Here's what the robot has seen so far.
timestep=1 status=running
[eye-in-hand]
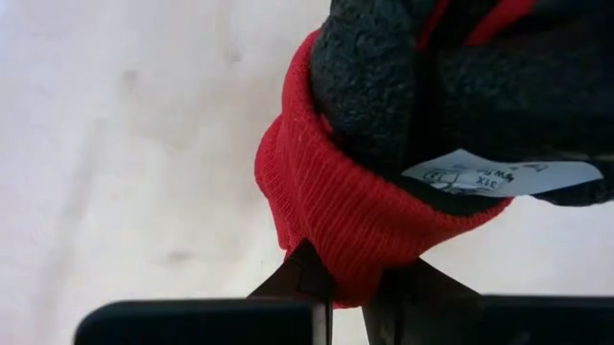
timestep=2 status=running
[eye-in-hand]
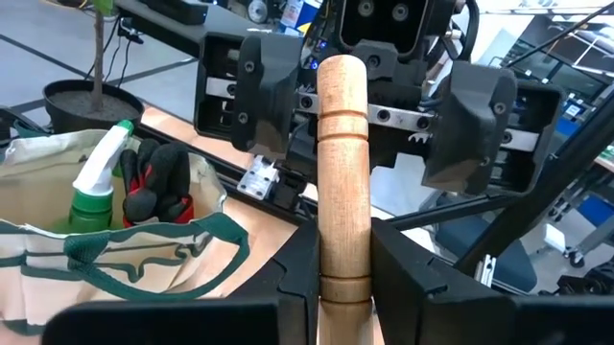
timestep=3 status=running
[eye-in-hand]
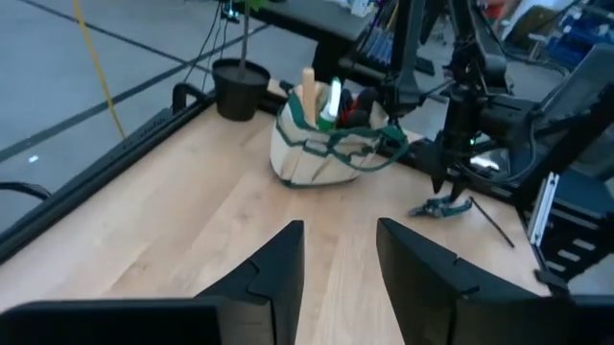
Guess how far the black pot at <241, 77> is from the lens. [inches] 24.9 in.
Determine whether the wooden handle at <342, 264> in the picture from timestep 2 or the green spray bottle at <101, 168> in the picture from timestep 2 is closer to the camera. The wooden handle.
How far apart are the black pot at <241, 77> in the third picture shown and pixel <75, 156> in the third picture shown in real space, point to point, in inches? 55.8 in.
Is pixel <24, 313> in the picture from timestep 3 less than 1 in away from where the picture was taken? No.
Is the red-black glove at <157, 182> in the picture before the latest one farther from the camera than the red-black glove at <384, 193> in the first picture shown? Yes.
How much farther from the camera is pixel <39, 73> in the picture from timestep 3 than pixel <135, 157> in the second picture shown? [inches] 67.8 in.
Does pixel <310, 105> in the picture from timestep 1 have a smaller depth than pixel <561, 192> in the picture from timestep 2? Yes.
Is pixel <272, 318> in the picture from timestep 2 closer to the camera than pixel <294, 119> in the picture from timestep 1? Yes.
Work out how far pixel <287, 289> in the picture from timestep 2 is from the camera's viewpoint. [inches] 2.4 in.
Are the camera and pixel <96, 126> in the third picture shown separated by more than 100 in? No.
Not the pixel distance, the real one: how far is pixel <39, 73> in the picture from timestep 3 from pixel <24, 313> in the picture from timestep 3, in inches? 108.1 in.
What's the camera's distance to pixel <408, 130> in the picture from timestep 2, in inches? 6.5 in.
